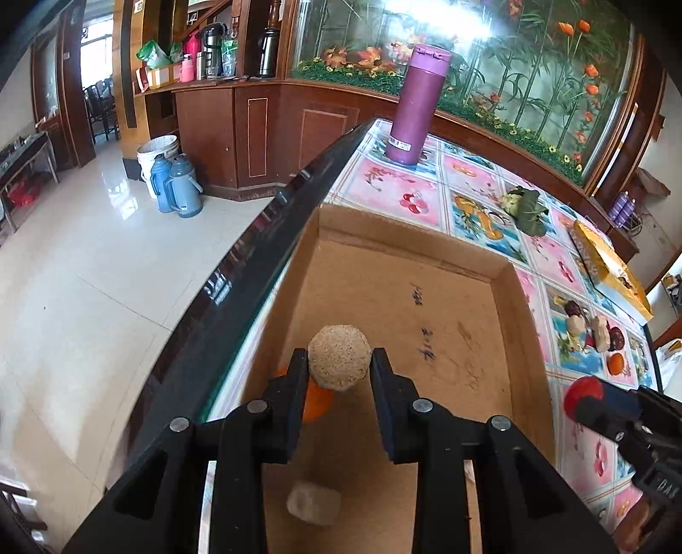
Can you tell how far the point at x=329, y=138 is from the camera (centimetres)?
121 centimeters.
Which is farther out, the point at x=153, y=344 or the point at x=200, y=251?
The point at x=200, y=251.
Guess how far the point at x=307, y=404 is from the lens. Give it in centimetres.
13 centimeters.
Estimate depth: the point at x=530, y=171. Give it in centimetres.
101 centimeters.
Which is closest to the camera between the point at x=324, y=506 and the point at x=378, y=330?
The point at x=324, y=506.
